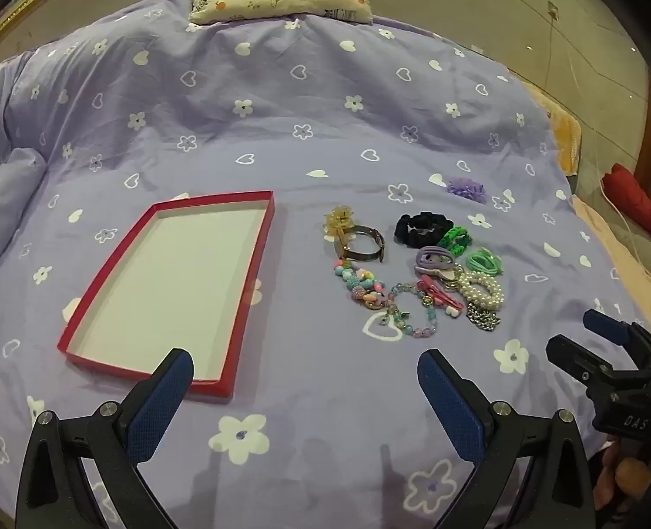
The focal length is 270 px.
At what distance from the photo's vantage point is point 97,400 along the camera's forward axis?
149 millimetres

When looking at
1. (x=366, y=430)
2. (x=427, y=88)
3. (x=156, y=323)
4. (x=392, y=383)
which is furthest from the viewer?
(x=427, y=88)

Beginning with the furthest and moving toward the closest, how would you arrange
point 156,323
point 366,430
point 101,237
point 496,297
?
point 101,237, point 496,297, point 156,323, point 366,430

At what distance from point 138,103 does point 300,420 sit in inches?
25.11

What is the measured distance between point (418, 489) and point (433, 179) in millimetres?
513

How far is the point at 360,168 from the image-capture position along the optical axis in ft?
1.552

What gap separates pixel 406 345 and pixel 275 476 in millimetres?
153

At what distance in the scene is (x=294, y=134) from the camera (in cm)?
51.4

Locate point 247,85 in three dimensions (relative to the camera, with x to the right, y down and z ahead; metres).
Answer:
(-0.160, -0.387, 0.468)

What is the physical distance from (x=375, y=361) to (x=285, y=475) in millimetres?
117

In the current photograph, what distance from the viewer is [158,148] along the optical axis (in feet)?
1.442

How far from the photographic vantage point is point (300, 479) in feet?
0.425

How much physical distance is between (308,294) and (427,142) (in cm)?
49.6

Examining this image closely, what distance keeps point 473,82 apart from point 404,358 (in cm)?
72.9

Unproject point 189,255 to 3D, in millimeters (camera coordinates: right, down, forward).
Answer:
(-173, -13, 314)

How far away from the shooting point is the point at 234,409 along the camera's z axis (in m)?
0.171

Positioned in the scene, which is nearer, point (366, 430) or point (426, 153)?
point (366, 430)

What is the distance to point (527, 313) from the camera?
23.2 cm

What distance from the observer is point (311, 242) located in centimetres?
33.1

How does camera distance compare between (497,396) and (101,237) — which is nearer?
(497,396)

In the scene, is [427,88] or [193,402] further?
[427,88]

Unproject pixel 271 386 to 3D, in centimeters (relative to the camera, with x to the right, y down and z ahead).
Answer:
(-4.1, 9.4, 19.0)

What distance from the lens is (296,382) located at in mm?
194
